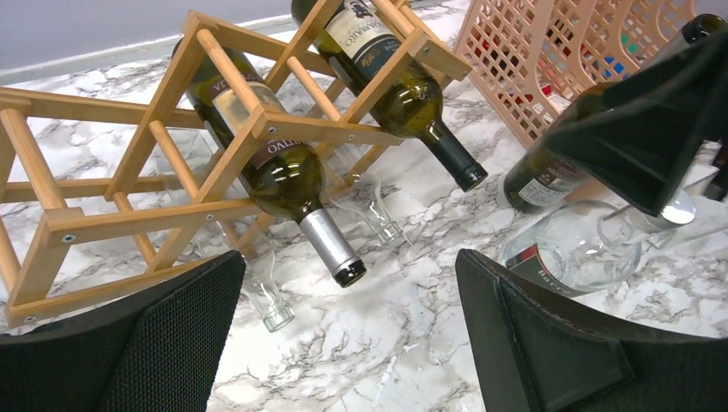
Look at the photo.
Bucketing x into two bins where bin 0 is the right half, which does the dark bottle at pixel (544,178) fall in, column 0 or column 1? Column 0.
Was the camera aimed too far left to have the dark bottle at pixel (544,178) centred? Yes.
